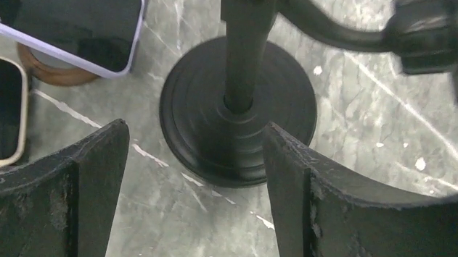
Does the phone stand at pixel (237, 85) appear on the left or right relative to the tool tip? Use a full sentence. With the gripper as reference, the phone stand at pixel (237, 85) sits to the right.
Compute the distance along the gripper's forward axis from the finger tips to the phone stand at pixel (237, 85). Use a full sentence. Moving straight along its axis, the tool tip reaches the level of the phone stand at pixel (237, 85) after 0.027 metres.
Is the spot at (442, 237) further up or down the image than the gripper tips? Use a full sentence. In the image, the spot at (442, 237) appears further down.
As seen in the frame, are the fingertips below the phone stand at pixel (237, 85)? Yes.
